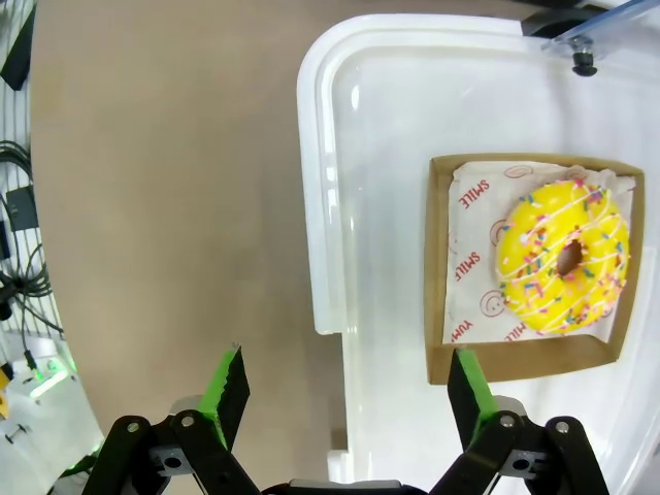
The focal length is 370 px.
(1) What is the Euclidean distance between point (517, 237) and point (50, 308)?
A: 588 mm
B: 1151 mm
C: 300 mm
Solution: A
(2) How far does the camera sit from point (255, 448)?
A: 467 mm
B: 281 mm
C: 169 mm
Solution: B
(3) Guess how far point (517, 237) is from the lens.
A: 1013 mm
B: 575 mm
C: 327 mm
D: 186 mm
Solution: D
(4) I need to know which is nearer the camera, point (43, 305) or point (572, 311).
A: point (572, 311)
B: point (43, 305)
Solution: A
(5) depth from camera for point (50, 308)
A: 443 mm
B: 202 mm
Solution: A
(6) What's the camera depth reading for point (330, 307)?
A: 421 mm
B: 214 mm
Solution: B
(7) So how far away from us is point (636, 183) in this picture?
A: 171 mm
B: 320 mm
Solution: A
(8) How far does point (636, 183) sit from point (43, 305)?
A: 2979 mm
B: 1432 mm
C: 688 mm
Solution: C
